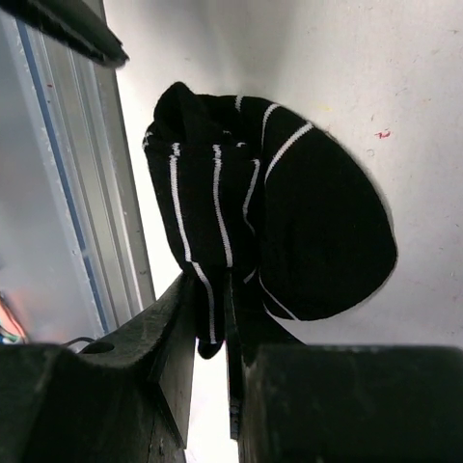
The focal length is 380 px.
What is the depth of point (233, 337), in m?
0.083
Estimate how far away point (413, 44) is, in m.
0.084
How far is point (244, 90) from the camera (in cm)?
12.2
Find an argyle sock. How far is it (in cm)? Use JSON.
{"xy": [265, 202], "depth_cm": 11.8}
